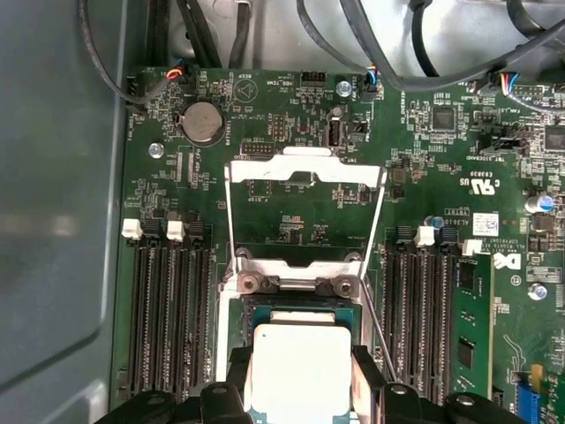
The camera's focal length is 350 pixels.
1. Need depth of the surface at column 481, row 109 from the camera. Use m.
Approximately 0.179 metres.
2. I'd like the distance from the camera to the motherboard at column 291, row 106. Use m.
Estimated at 0.179 metres.
3. distance from the surface at column 481, row 109 to the motherboard at column 291, row 106? Use m.
Roughly 0.098 metres.
4. I'm checking: the surface at column 140, row 300 further than 0.22 metres from the camera? Return a boolean.
false
